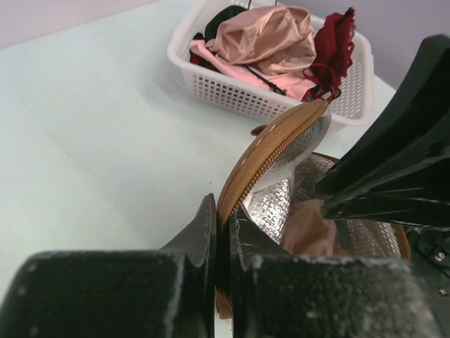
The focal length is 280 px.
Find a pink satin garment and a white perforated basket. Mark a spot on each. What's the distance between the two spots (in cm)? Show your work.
Pink satin garment: at (272, 38), depth ≈ 46.9 cm
White perforated basket: at (213, 87), depth ≈ 46.9 cm
Difference across the image ≈ 13.2 cm
Depth difference = 46.9 - 46.9 = 0.0 cm
Straight-line distance = √(difference across the image² + depth difference²) = √(13.2² + 0.0²) = 13.2 cm
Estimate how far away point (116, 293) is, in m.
0.032
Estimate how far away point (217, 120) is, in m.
0.515
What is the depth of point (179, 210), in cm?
41.7
